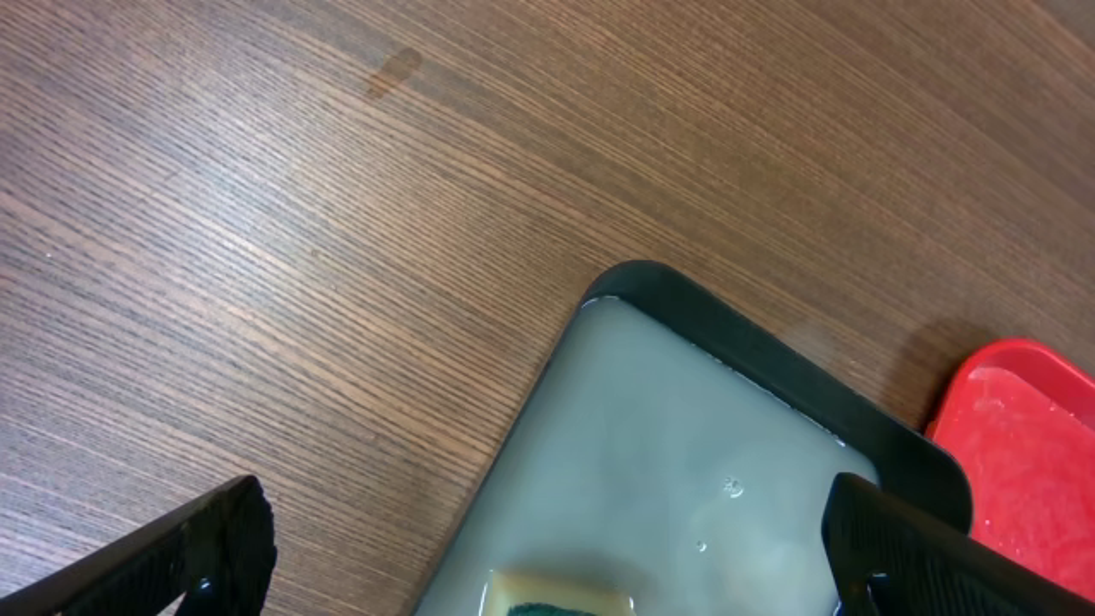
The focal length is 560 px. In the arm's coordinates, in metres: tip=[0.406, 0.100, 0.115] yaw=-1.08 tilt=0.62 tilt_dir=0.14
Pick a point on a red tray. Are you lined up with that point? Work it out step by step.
Red tray: at (1013, 426)
Where the gripper would land if lowered vertically: (467, 432)
Gap right in the picture ≈ 0.280 m
Gap up in the picture ≈ -0.003 m
Picture right, in the arm's axes = (cos(yaw), sin(yaw)) = (cos(-1.08), sin(-1.08)) = (0.471, -0.882)
Picture up, in the arm's axes = (-sin(yaw), cos(yaw)) = (0.882, 0.471)
Move = gap right × picture right + gap up × picture up = 0.280 × (0.471, -0.882) + (-0.003) × (0.882, 0.471) = (0.129, -0.248) m
New position = tip + move = (0.406, 0.100) + (0.129, -0.248) = (0.535, -0.148) m
Length of the move = √(0.129² + (-0.248)²) = 0.280 m
Lined up (within 0.02 m)? 0.280 ≥ 0.02, so no
